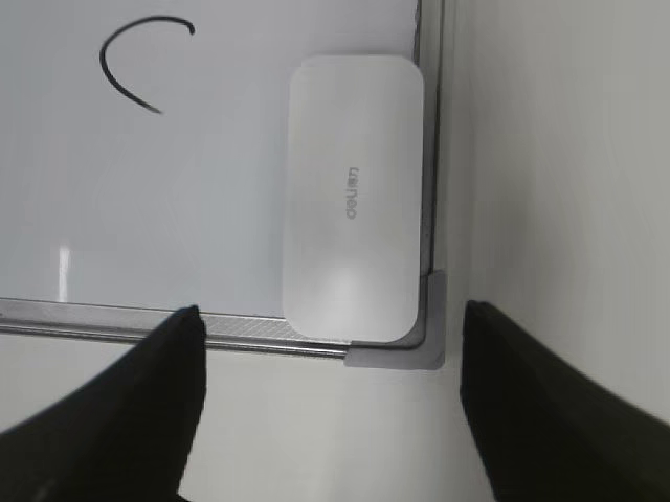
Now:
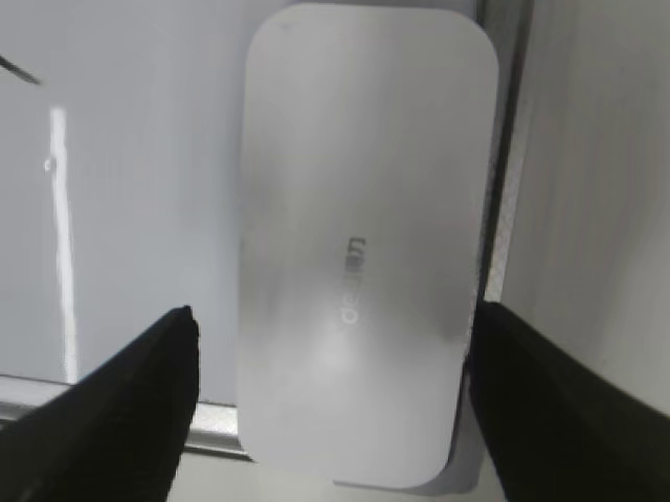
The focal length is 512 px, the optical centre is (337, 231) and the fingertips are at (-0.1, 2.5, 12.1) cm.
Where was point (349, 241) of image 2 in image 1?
[349, 169]
